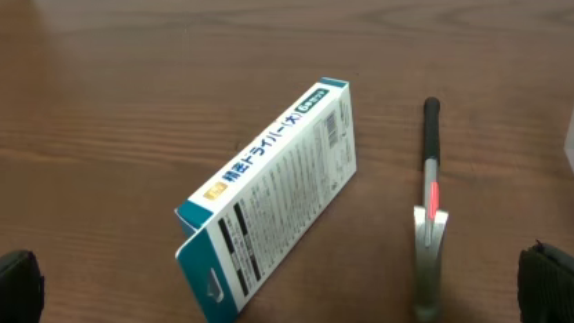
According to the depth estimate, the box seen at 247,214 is 9.1 inches from the camera.
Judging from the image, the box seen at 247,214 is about 5.7 inches long.
